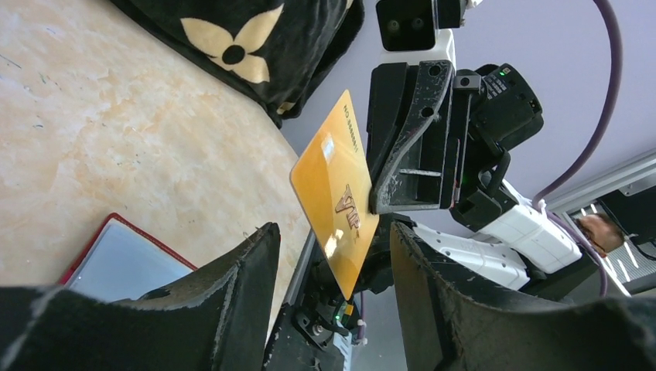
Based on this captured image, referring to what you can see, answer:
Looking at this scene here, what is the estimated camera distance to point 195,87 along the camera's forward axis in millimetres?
464

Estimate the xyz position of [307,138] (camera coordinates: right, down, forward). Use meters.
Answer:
(-0.057, -0.103, 0.734)

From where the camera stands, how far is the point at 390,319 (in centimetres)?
62.5

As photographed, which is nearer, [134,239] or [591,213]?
[134,239]

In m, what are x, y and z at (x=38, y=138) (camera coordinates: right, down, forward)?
(-0.220, -0.035, 0.246)

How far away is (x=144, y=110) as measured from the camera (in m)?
0.356

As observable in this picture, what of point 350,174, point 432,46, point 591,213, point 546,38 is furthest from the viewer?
point 591,213

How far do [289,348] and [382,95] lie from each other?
0.929ft

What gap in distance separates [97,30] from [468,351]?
0.451 m

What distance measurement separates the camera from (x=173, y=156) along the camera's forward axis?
0.359 metres

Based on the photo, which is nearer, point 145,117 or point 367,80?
point 145,117

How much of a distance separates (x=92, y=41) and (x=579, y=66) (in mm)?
732

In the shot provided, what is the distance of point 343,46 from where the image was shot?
62.3cm

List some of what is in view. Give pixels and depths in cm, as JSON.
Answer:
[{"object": "card", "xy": [338, 194], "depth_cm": 14.0}]

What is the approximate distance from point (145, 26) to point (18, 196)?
0.301 meters

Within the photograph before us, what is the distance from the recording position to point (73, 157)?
262 millimetres

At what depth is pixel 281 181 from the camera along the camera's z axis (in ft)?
1.780

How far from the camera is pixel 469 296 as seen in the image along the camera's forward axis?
69 millimetres
